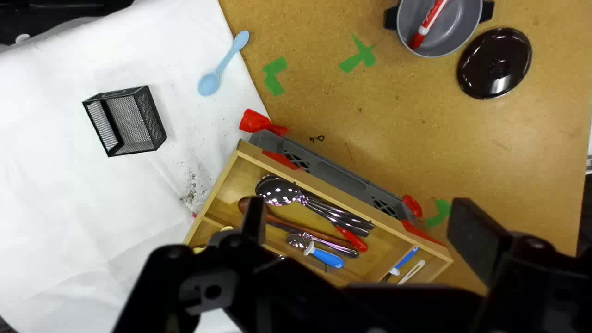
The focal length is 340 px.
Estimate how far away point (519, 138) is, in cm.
67.0
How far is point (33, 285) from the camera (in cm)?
90.7
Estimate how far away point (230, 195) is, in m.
0.63
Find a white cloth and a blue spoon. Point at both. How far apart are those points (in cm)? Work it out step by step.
White cloth: pixel (55, 185), depth ≈ 75.8 cm
Blue spoon: pixel (220, 67), depth ≈ 62.3 cm
Difference across the image ≈ 45.8 cm
Depth difference = 75.8 − 62.3 = 13.5 cm
Distance = √(difference across the image² + depth difference²) = √(45.8² + 13.5²) = 47.7 cm
